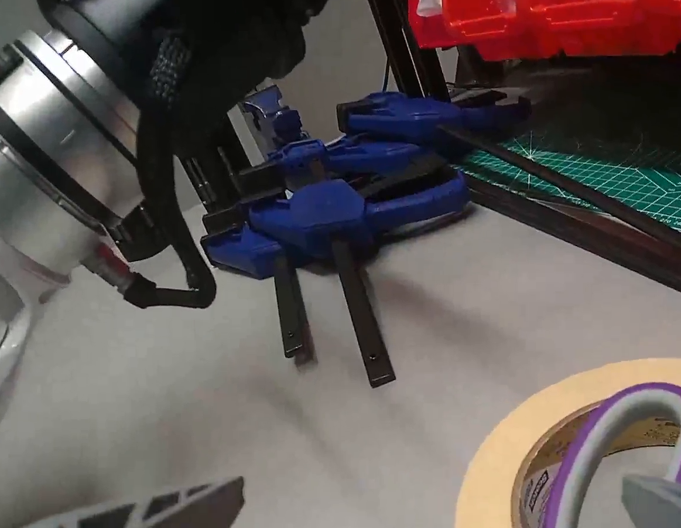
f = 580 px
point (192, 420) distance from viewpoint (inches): 12.4
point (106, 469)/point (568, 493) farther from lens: point (106, 469)
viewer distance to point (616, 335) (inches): 9.2
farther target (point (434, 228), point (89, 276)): point (89, 276)
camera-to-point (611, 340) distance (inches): 9.1
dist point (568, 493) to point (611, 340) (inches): 5.0
